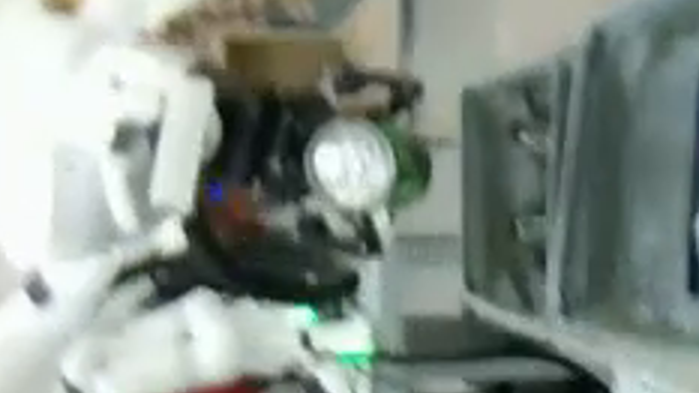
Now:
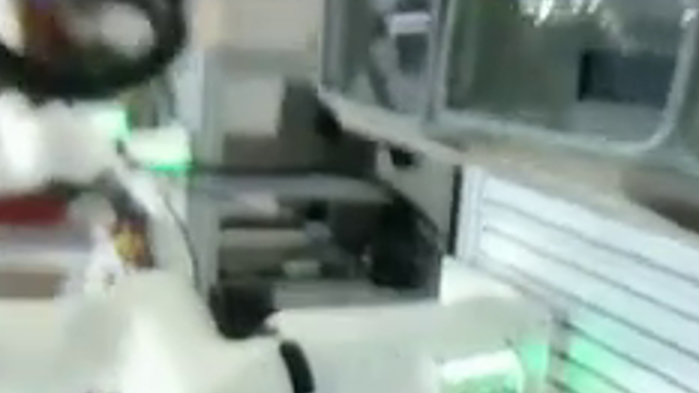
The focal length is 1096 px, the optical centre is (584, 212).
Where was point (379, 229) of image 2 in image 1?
out of view
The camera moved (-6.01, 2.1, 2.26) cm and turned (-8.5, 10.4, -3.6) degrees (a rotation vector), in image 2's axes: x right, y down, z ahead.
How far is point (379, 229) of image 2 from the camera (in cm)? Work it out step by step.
Same point in image 1: out of view, so can't triangulate
Depth ≈ 278.4 cm
